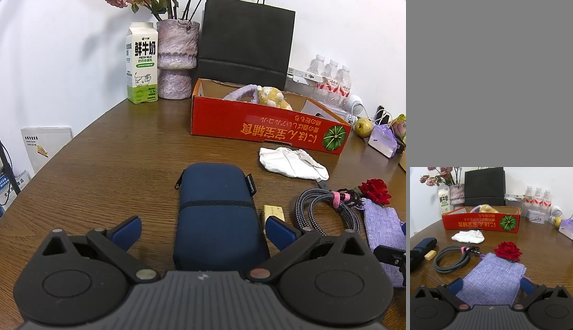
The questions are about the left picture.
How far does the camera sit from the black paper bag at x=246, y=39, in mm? 442 millimetres.
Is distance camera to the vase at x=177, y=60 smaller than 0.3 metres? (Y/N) N.
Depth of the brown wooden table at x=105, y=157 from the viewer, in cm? 26.2 centimetres.
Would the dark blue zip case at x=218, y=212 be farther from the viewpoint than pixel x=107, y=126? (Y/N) N.
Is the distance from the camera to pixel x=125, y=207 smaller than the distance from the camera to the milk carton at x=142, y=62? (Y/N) Y.
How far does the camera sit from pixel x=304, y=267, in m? 0.057 metres.
